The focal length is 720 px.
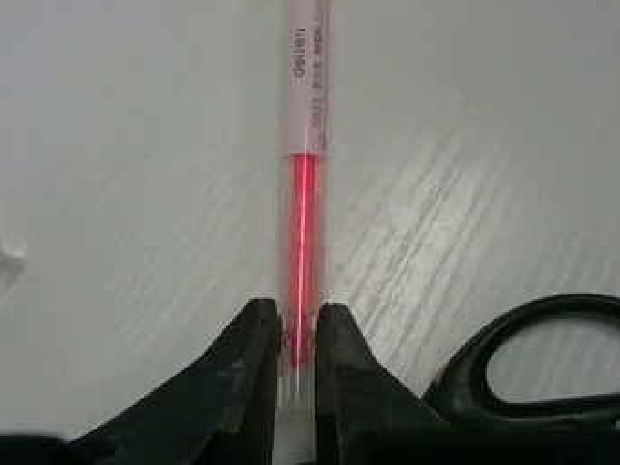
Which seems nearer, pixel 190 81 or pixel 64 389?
pixel 64 389

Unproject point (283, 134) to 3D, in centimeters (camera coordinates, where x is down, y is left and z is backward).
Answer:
(-2.5, 0.7, -18.0)

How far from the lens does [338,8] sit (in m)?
0.191

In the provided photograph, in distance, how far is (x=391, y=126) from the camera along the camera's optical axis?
18.1 centimetres

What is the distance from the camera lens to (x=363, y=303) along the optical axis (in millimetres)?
168

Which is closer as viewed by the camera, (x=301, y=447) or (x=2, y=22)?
(x=301, y=447)

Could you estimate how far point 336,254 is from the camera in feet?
0.564

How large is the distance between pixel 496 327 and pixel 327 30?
3.39 inches

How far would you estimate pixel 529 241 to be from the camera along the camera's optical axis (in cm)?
17.1

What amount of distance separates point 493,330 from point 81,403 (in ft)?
0.315

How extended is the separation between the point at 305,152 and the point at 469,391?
0.067 metres

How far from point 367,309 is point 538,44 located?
0.275 ft

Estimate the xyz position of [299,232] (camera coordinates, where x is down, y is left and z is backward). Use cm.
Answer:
(0.0, 0.2, -16.9)

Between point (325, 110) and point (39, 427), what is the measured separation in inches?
3.98

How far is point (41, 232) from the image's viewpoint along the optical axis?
17.6cm

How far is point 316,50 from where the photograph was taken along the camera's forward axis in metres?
0.179

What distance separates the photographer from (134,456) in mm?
72

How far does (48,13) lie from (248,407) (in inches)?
5.65

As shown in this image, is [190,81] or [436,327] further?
[190,81]

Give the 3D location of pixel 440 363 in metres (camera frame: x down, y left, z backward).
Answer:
(0.030, -0.030, -0.164)

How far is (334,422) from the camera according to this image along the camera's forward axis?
0.085m
